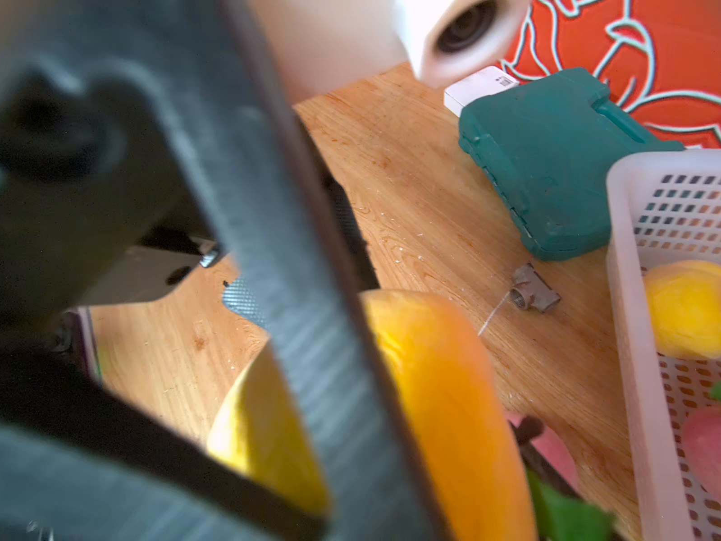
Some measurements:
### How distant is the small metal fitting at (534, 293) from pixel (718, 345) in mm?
131

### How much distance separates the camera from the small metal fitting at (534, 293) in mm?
305

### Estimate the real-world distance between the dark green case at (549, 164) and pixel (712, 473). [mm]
283

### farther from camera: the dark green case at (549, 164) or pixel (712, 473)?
dark green case at (549, 164)

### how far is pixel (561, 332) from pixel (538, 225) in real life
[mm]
106

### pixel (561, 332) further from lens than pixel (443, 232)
No.

